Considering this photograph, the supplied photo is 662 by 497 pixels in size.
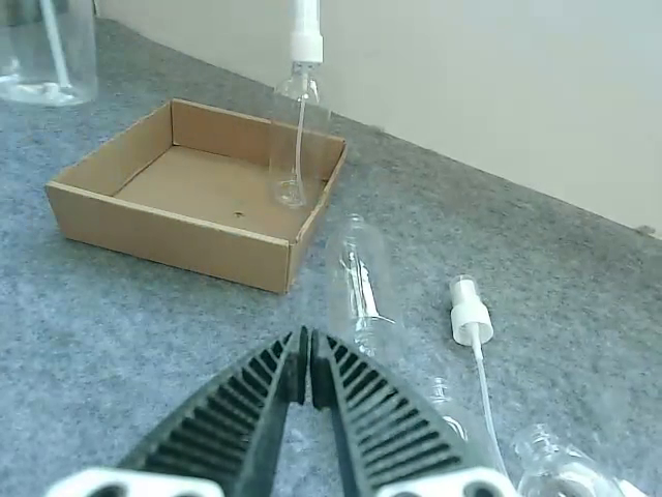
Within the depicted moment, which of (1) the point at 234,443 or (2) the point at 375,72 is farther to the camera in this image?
(2) the point at 375,72

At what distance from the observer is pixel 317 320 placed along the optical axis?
0.28 metres

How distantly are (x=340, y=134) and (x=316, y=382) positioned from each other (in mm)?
391

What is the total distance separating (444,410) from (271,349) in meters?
0.15

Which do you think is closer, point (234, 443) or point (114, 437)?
point (234, 443)

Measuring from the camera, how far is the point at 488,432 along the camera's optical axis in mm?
234

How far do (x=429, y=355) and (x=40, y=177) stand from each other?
0.31 metres

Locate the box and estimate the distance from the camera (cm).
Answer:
(166,233), 27.6 cm

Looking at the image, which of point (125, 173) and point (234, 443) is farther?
point (125, 173)

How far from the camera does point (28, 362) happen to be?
229 millimetres

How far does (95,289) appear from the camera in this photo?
0.27m

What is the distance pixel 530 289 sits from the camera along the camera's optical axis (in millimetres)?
325

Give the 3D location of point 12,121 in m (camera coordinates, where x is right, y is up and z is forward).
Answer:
(-0.286, 0.111, 0.403)

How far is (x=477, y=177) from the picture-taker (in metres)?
0.44

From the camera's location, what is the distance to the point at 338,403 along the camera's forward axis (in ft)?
0.32

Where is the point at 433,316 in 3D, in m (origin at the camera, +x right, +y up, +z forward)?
(0.057, -0.042, 0.292)

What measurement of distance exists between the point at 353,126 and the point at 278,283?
26.8cm

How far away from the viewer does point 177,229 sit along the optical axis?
271mm
